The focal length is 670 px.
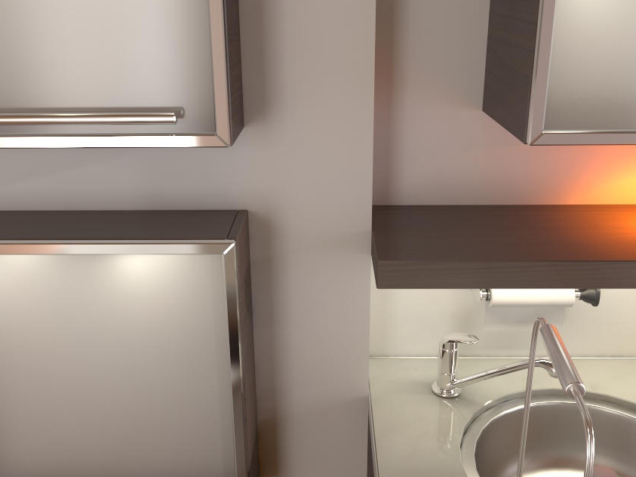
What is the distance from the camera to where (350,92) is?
1.14 m

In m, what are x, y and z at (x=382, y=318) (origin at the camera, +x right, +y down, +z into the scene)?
(0.14, 0.17, 1.46)

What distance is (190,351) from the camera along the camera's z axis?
3.73ft

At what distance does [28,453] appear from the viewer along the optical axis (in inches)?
47.9

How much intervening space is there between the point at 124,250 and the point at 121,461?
0.42 m

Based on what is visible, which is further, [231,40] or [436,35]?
[436,35]

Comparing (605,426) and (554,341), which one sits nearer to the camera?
(554,341)

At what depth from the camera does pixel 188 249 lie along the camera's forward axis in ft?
3.50

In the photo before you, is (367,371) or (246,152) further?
(367,371)

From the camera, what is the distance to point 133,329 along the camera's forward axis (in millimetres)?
1125

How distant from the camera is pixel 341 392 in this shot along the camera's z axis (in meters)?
1.35

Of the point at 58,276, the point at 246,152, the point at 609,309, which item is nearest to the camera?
the point at 58,276

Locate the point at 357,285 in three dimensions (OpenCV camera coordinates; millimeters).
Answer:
(75, 89, 1266)

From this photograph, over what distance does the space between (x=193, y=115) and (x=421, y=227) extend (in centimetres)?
48

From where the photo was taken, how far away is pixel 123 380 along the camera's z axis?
3.80ft

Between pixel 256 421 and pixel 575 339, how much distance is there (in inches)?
27.9

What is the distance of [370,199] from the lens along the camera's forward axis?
1205 millimetres

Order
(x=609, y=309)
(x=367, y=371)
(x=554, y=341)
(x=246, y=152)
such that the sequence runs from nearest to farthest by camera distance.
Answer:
(x=554, y=341) → (x=246, y=152) → (x=367, y=371) → (x=609, y=309)

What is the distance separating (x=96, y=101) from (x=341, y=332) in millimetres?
620

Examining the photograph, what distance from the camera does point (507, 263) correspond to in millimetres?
1083

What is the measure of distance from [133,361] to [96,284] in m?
0.15

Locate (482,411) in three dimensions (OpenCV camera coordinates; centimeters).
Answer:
(32, 34, 132)

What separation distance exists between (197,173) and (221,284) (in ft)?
0.74
